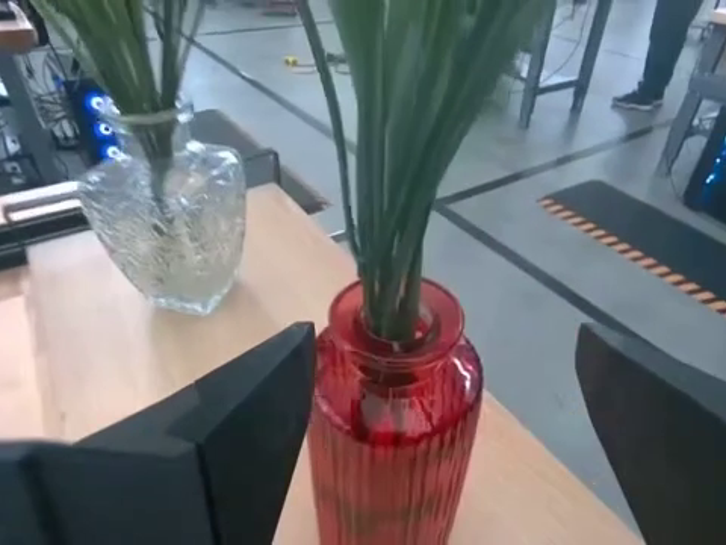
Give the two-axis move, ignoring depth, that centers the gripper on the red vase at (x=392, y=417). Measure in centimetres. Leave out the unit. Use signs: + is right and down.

[-1.2, +2.4]

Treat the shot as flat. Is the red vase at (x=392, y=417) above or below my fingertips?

below

